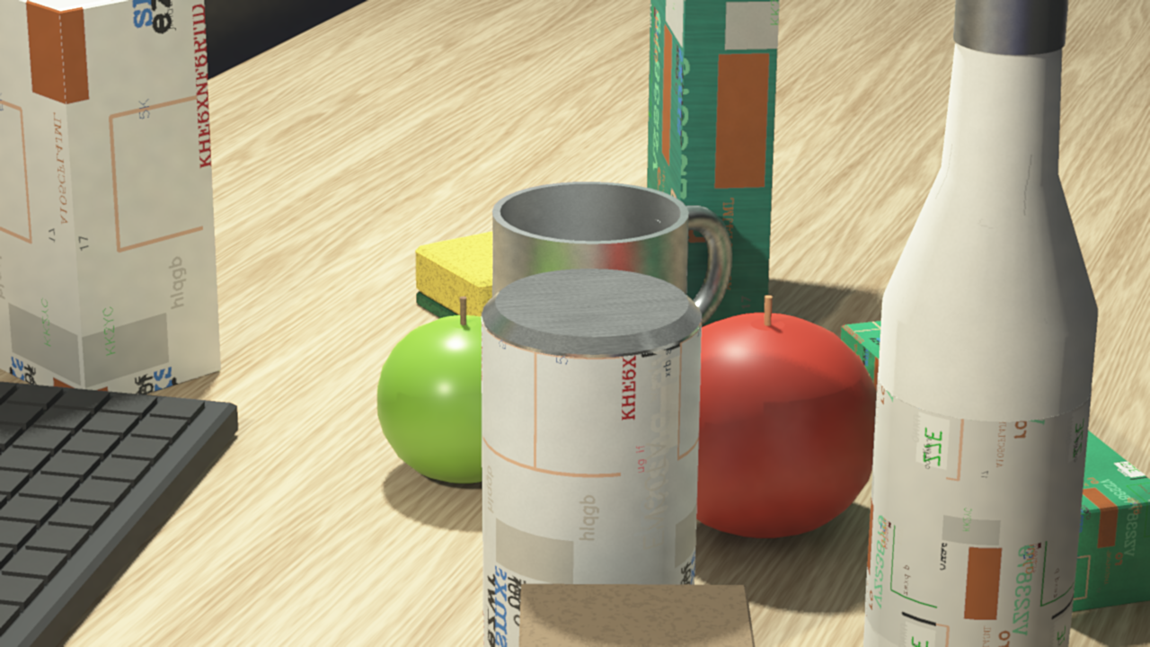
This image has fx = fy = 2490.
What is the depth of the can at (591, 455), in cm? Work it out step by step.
Physical size ≈ 9.7 cm
Edges: (591, 269), (591, 583)
Size in the image = 583 - 269 = 314 px
Depth = focal length · physical size / size in the image = 2490 · 9.7 / 314 = 76.9 cm
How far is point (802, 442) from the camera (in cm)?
83.2
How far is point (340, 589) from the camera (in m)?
0.83
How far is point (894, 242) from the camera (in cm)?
117.0
